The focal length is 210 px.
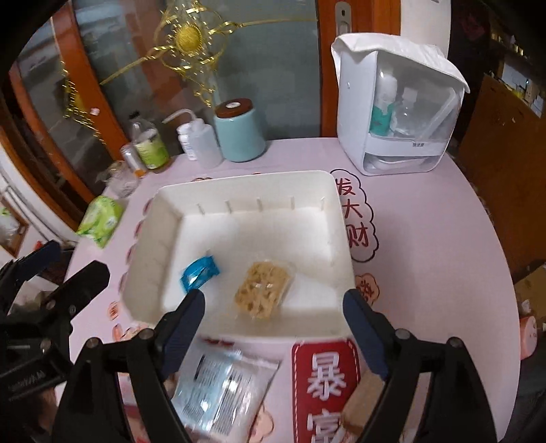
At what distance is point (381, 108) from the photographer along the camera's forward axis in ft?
0.967

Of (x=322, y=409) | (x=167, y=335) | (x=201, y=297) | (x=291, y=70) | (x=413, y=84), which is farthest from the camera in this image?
(x=291, y=70)

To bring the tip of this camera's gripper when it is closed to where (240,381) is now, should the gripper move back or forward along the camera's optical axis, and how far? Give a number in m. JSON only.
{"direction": "forward", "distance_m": 0.085}

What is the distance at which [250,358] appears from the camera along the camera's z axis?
0.246 meters

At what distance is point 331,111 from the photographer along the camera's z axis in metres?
0.448

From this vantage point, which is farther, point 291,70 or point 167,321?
point 291,70

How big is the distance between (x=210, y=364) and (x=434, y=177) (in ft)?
1.957

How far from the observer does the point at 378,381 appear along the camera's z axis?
8.09 inches

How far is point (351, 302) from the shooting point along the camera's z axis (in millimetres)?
100

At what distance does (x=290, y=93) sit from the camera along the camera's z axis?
43.3cm

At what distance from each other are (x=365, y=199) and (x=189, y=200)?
0.336m

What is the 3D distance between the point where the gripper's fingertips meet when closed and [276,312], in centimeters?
17.0

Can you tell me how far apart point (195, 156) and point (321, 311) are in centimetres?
43.6

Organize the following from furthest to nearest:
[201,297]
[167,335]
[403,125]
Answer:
1. [403,125]
2. [201,297]
3. [167,335]

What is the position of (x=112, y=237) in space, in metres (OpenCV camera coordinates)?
(-0.401, 0.008, 0.405)

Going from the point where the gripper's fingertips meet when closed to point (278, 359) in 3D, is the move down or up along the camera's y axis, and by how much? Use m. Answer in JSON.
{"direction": "down", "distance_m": 0.134}

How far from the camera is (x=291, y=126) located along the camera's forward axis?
52.0 cm

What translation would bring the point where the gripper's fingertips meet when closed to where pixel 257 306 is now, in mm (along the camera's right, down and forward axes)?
(-23, 59, 136)

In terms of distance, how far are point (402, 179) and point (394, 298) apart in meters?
0.273

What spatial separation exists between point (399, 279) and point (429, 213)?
0.173m

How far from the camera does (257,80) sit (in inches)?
15.82

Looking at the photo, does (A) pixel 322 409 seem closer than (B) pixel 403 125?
Yes

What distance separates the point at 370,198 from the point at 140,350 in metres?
0.413

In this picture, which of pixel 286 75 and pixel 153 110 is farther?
pixel 153 110

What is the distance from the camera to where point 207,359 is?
0.758 feet

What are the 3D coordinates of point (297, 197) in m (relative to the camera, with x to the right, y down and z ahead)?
(0.040, -0.063, 0.352)

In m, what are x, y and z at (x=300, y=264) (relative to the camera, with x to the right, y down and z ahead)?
(0.042, 0.047, 0.320)
